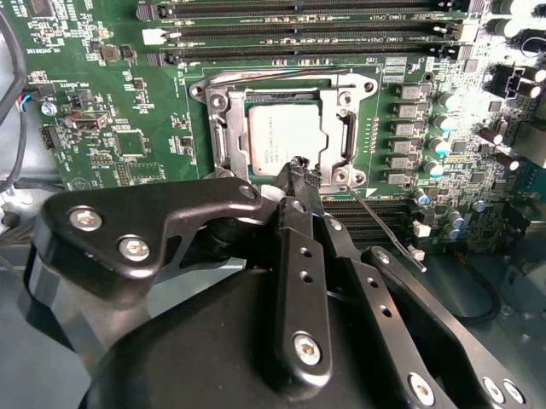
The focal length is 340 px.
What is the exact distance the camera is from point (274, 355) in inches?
2.45

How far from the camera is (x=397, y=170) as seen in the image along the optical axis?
206 mm

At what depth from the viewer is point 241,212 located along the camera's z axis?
10.5 cm

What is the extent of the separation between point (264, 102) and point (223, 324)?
0.457 ft

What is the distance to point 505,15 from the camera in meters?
0.164

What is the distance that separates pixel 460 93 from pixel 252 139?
0.388 feet

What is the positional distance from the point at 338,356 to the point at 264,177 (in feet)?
0.476

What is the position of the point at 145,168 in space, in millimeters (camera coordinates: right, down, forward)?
(-79, -22, 211)

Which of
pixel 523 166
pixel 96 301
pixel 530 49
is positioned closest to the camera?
pixel 96 301

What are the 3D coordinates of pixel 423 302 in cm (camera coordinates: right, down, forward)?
(4.4, 2.9, 9.8)

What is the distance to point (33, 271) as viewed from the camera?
7.3cm

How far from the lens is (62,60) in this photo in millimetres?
180

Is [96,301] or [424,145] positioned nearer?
[96,301]

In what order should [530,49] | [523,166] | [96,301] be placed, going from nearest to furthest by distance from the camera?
1. [96,301]
2. [530,49]
3. [523,166]

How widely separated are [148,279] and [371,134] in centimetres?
16.3

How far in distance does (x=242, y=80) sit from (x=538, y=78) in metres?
0.151

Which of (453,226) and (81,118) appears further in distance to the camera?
(453,226)

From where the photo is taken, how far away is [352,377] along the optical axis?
69mm

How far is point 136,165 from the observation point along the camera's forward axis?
0.210m

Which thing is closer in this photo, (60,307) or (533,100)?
(60,307)

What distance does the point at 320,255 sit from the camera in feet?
0.312

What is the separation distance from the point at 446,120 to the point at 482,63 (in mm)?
33

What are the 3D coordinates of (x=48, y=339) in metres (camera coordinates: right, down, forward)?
(-0.128, 0.078, 0.191)
